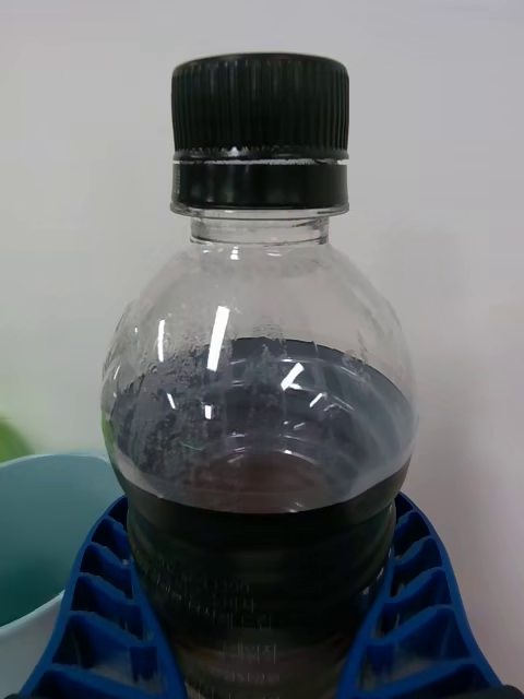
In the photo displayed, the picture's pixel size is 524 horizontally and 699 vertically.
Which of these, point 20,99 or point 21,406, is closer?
point 20,99

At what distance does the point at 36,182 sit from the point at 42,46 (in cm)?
7.4

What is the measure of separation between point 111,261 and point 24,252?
0.086 metres

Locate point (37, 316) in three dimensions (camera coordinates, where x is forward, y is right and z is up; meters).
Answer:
(0.322, -0.166, 0.028)

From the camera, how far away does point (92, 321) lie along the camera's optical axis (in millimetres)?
293

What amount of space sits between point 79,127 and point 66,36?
0.137 ft

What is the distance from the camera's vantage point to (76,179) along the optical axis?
9.93 inches

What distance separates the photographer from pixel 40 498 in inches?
13.90

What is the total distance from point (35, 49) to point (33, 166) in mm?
63

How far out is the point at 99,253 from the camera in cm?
26.5

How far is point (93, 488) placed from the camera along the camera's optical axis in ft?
1.142

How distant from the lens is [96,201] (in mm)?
251

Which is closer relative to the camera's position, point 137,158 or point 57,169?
point 137,158

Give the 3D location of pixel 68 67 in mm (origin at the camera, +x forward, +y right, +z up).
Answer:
(227, -101, 153)

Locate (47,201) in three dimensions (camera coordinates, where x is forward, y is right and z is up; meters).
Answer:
(0.271, -0.134, 0.097)

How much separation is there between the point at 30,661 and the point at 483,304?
0.290m

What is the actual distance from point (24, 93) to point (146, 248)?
116mm

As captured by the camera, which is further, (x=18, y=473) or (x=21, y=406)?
(x=21, y=406)

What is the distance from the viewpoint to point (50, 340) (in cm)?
32.5

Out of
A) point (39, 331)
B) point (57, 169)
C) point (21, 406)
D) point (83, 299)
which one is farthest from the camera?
point (21, 406)

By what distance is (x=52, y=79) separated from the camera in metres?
0.234

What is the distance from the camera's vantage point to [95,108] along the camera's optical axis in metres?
0.228

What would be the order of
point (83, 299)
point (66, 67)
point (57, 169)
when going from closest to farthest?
point (66, 67) < point (57, 169) < point (83, 299)
